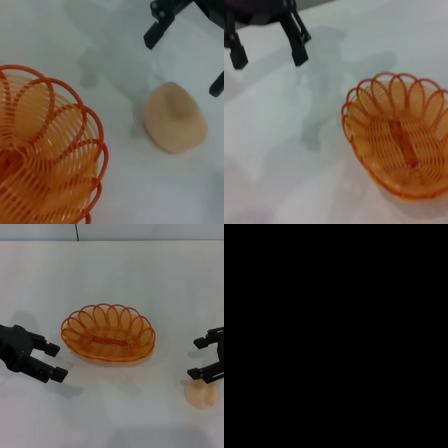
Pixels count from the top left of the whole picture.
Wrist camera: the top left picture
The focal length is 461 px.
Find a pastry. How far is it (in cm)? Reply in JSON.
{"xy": [174, 119], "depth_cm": 42.8}
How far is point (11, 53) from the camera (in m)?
0.408
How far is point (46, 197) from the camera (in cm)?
30.4
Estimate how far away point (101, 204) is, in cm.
35.0
